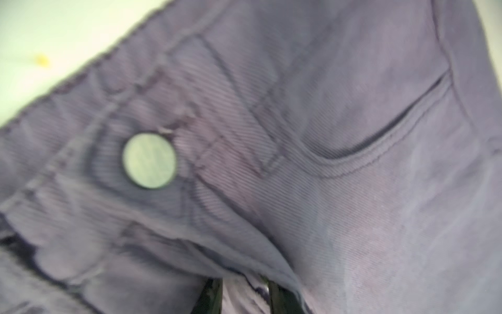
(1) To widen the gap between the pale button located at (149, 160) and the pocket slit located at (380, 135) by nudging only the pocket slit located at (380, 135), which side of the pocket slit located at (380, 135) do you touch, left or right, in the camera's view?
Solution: Left
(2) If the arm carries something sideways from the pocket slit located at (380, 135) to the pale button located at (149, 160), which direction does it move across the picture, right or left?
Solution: Left
